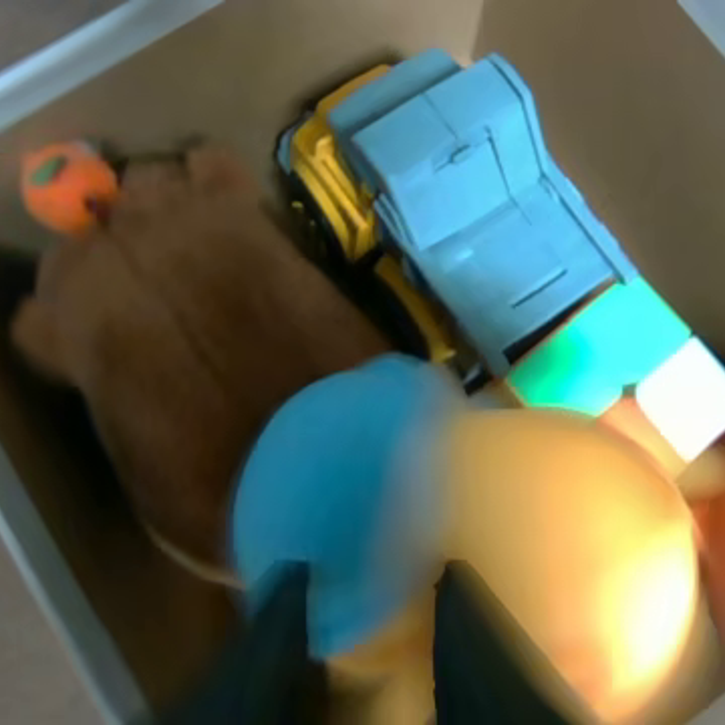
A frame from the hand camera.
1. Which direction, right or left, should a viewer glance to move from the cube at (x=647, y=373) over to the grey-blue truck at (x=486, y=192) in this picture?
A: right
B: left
B
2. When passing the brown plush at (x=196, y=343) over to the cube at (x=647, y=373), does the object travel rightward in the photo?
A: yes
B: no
A
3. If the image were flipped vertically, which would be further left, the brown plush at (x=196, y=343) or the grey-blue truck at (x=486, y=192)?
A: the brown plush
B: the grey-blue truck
A
